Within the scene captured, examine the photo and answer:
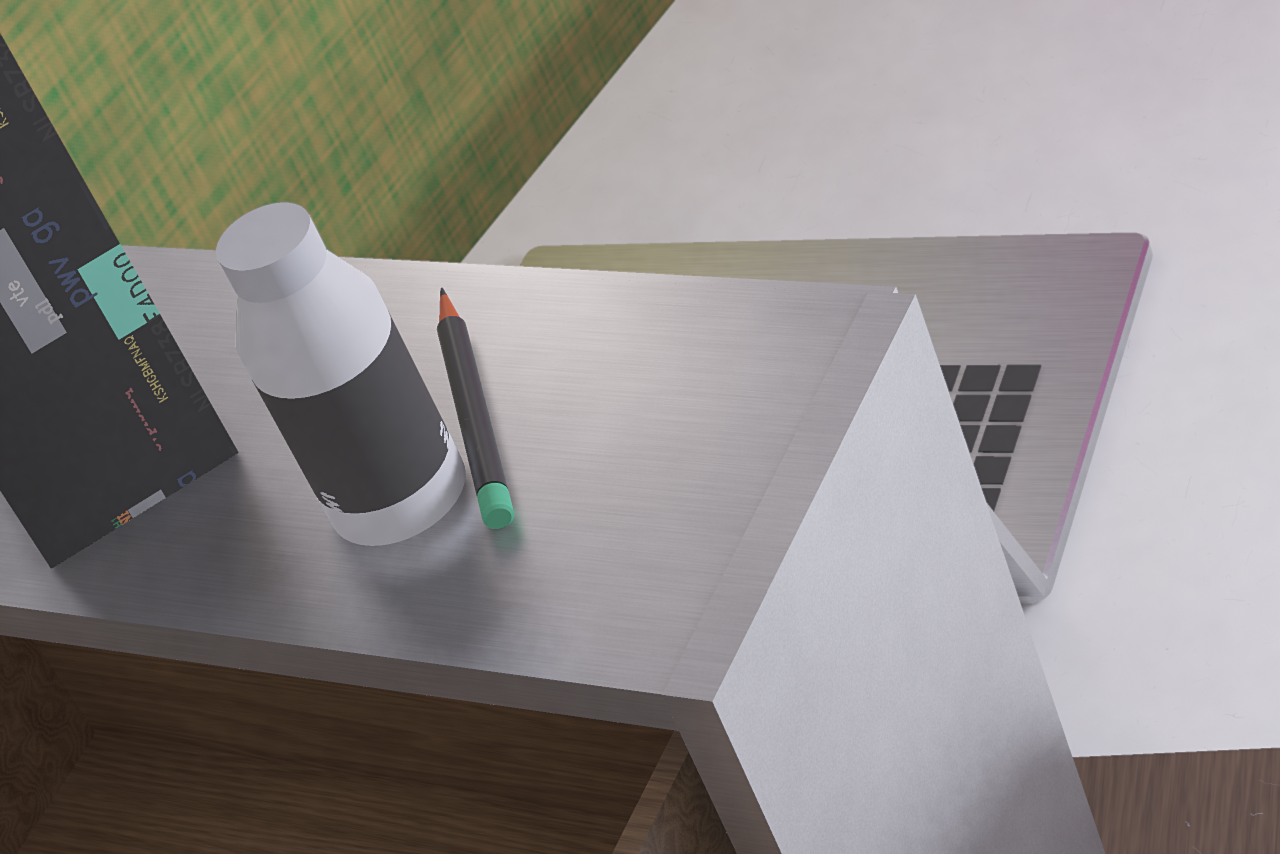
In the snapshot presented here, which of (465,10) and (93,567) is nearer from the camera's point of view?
(93,567)

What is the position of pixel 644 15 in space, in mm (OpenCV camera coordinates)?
(3, -259, 1842)

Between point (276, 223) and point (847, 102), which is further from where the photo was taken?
point (847, 102)

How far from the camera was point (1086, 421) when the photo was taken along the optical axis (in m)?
1.271

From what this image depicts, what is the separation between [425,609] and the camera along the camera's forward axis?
89.3 cm

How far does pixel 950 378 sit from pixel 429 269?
0.368 metres

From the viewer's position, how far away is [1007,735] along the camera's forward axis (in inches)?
40.13

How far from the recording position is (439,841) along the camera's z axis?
1.010m

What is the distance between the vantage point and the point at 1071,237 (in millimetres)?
1362

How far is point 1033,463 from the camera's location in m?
1.263

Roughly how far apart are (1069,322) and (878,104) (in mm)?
229

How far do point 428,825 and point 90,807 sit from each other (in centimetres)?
14.2

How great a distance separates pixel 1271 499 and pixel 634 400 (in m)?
0.393

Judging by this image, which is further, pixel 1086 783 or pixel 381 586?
pixel 1086 783

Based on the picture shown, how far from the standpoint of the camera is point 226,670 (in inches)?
40.53

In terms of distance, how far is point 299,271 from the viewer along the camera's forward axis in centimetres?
86.1

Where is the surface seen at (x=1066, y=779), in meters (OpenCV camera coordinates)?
(0.156, 0.129, 1.072)
